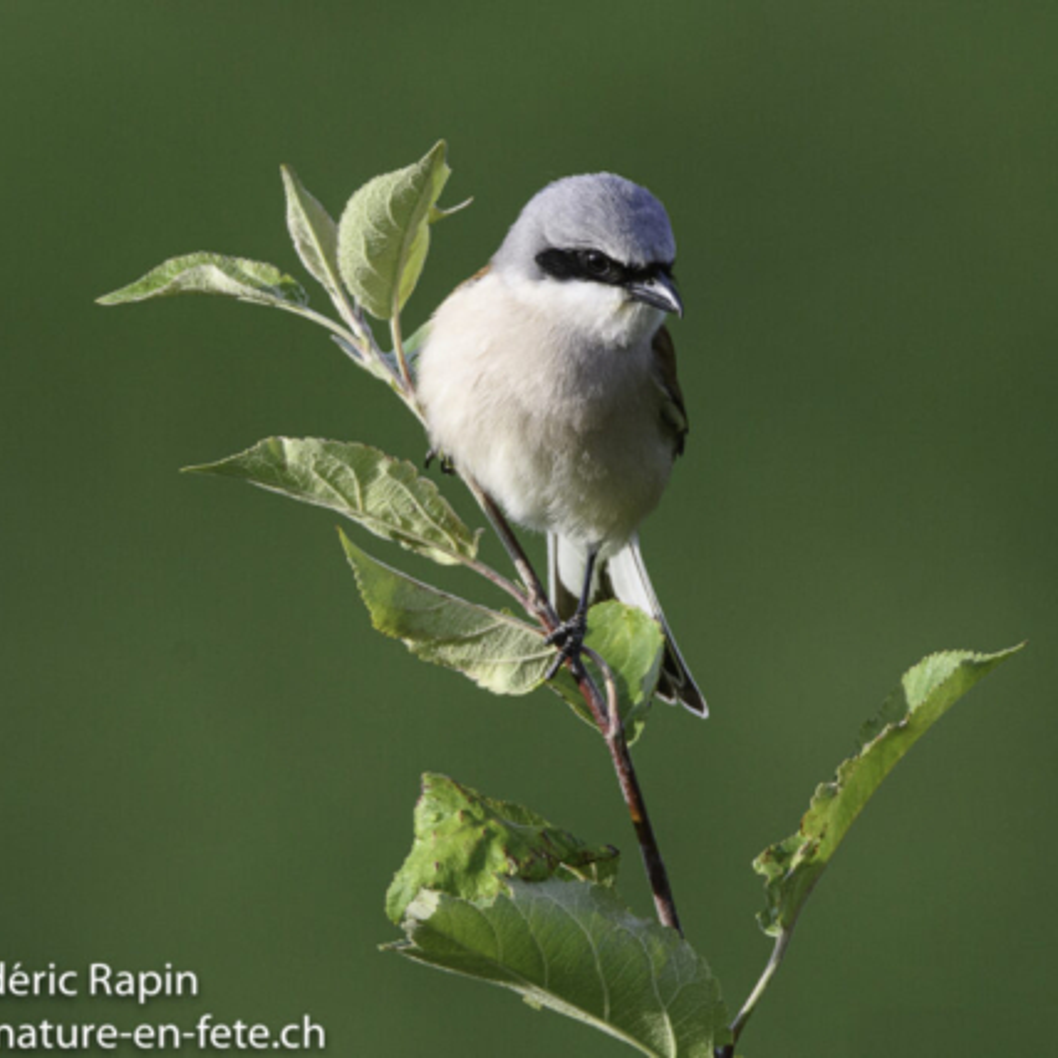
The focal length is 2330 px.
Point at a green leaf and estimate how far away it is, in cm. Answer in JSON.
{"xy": [355, 491], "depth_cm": 44.0}
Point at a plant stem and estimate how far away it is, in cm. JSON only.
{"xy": [576, 670], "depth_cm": 44.3}
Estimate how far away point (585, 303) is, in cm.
58.9
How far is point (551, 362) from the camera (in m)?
0.600
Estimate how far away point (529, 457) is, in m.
0.589
